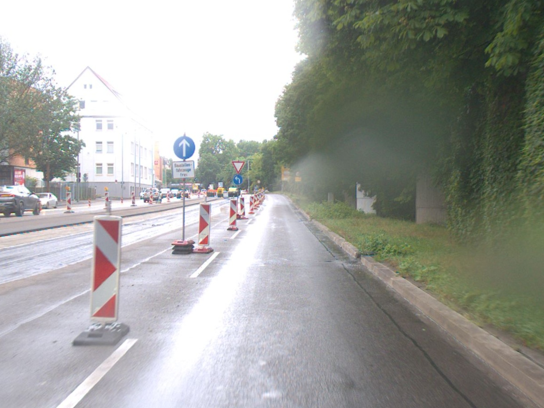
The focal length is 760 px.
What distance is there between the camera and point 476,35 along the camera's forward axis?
1598 cm

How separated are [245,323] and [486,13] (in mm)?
9811

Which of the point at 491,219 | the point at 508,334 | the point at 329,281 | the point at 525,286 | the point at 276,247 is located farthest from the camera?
the point at 276,247

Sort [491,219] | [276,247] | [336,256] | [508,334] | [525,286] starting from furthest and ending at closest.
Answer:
[276,247] > [336,256] > [491,219] > [525,286] > [508,334]

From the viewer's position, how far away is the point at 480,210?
66.1 feet

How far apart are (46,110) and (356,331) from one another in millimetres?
70037

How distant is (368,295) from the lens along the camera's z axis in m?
12.1

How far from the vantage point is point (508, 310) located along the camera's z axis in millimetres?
8536

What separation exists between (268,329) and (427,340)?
6.14 ft

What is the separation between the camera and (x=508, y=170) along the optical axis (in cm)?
1563

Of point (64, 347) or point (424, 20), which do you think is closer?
point (64, 347)

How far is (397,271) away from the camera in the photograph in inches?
564

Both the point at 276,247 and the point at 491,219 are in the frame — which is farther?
the point at 276,247

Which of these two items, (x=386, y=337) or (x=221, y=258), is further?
(x=221, y=258)

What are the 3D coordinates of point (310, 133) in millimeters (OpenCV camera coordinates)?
(3262, -5744, 64934)

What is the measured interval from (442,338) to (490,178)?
894 cm

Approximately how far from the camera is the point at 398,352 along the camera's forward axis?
7.67m

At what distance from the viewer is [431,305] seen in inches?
399

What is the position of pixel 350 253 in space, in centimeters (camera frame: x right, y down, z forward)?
(212, 128, 2059)

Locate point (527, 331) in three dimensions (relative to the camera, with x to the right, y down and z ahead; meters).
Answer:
(2.53, 1.21, 7.47)

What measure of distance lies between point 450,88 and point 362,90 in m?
13.5

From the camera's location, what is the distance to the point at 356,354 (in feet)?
24.5

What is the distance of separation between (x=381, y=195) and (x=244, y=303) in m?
33.9
